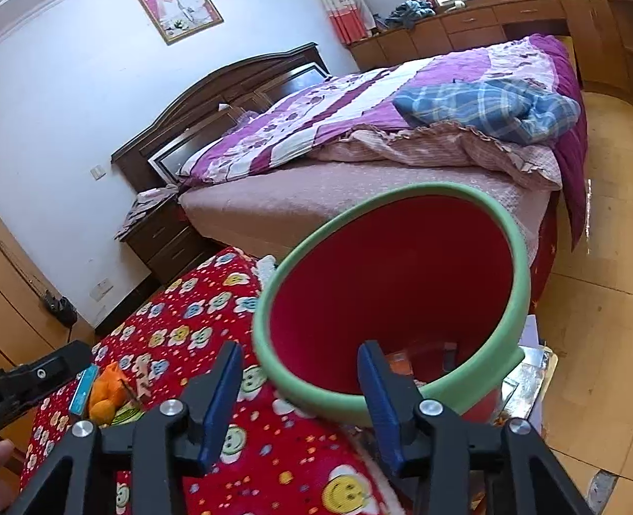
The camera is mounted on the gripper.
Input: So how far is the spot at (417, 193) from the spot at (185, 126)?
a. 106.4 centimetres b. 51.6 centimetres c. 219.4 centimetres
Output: c. 219.4 centimetres
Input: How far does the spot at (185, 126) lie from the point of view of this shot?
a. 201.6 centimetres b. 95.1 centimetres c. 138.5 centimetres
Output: a. 201.6 centimetres
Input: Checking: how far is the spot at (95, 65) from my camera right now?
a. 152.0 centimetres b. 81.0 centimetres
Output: a. 152.0 centimetres
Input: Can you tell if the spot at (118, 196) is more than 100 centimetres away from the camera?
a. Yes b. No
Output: a. Yes
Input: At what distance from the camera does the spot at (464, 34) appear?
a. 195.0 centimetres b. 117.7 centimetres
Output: a. 195.0 centimetres
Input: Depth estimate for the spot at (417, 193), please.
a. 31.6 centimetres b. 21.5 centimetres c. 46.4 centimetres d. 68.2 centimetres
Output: a. 31.6 centimetres
